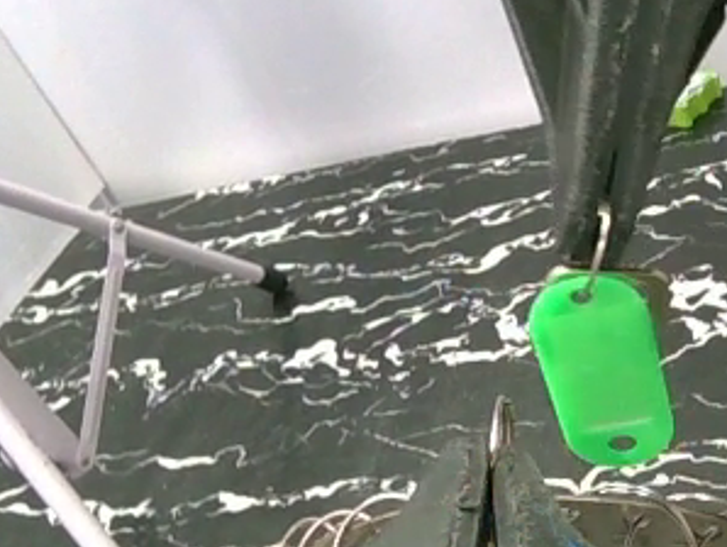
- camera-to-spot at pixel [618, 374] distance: 17.4 centimeters
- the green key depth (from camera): 17.4 centimeters
